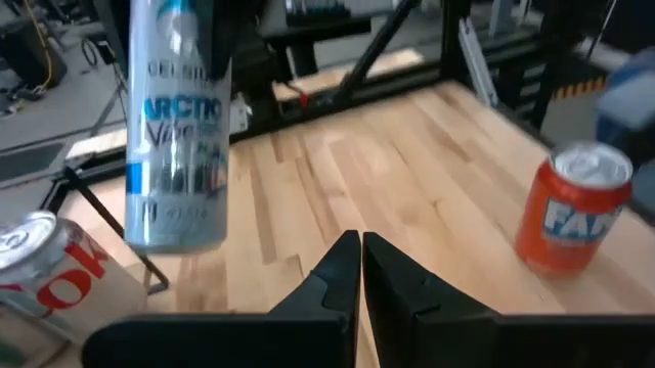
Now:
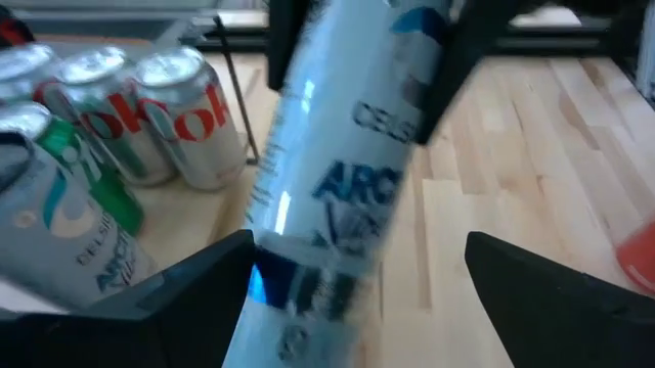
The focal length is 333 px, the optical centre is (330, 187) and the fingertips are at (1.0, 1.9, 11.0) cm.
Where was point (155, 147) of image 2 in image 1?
[30, 326]
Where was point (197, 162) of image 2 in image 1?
[82, 322]
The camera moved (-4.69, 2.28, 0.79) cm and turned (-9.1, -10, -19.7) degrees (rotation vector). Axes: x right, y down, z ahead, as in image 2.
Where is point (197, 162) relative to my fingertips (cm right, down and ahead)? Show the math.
In image 1: (82, 322)
Lens distortion: small
Corrected for the turn = (82, 322) rotated by (9.1, 10, 19.7) degrees = (150, 185)
Disparity in x = 150 − 197 = -47 px
Pixels from centre = 150 − 330 = -180 px
Depth = (focal length × move right − pixels from centre × move ahead) ÷ disparity = (333 × (-4.69) − (-180) × 0.79) ÷ (-47) = (-1561.77 − (-142.2)) ÷ (-47) = -1419.57 ÷ (-47) = 30.2 cm
Right of the camera = (x − centre x) × depth ÷ focal length = (197 − 330) × 30.2 ÷ 333 = -12.1 cm
Down from the camera = (y − centre y) × depth ÷ focal length = (162 − 187) × 30.2 ÷ 333 = -2.3 cm
Offset = (right, down, depth) − fingertips = (-12.1, -2.3, 30.2) − (1.0, 1.9, 11.0) = (-13.1, -4.2, 19.2) cm
Between the fingers? no
